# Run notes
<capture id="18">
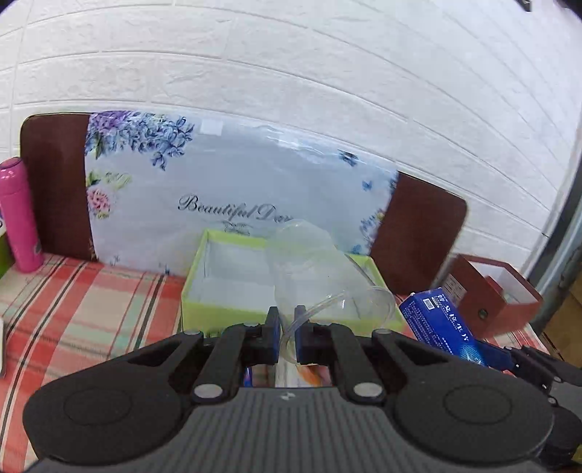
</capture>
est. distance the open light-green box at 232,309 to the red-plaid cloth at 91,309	22.8 cm
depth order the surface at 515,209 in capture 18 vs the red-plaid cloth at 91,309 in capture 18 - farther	the surface at 515,209 in capture 18
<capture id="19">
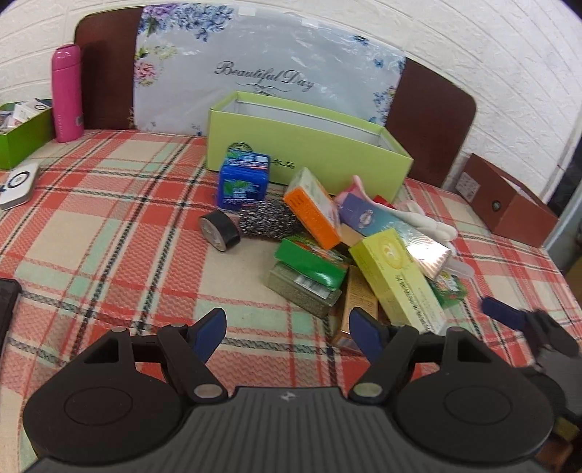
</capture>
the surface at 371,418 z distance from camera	4.9 cm
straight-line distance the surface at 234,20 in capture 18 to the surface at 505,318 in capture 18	72.5 cm
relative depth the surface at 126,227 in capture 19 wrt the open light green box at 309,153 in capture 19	-7.9 cm
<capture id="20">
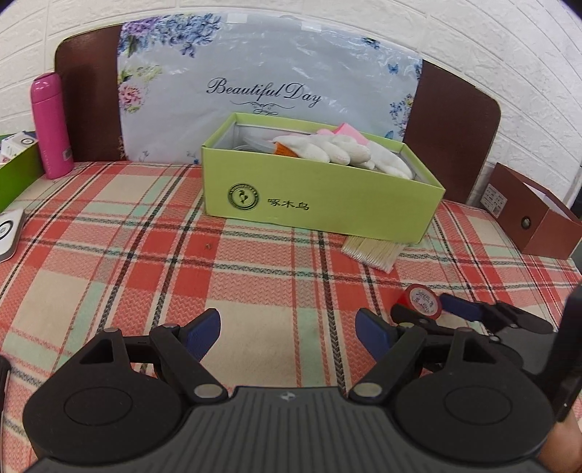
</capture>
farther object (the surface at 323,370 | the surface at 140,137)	the surface at 140,137
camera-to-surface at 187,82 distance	33.5 cm
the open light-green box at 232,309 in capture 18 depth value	27.5 cm
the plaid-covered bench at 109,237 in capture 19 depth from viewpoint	23.6 cm
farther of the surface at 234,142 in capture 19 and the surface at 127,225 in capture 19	the surface at 234,142 in capture 19
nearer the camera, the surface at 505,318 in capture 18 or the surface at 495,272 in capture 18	the surface at 505,318 in capture 18
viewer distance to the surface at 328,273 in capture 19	22.2 cm
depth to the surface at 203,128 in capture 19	45.7 cm
